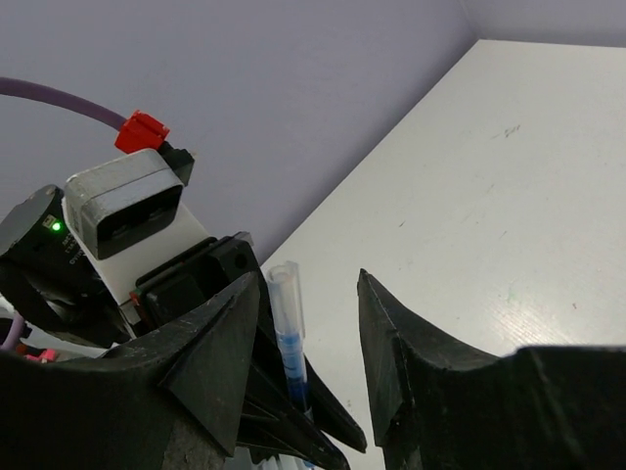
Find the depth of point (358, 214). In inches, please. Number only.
27.9
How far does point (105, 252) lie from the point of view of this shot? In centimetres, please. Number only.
17.5
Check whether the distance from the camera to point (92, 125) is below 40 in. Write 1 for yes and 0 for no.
1
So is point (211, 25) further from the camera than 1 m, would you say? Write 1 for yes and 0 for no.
0
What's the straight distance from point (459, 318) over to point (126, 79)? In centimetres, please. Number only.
60.4
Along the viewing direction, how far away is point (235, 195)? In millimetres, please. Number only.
756
